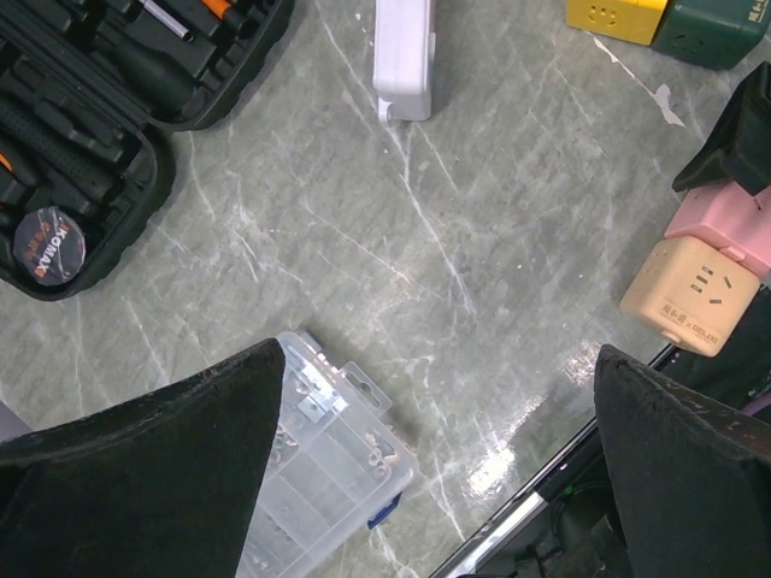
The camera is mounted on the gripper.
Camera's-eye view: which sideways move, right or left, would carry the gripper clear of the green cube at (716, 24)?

left

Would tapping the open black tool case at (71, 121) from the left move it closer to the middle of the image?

yes

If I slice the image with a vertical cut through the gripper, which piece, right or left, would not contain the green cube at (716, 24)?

left

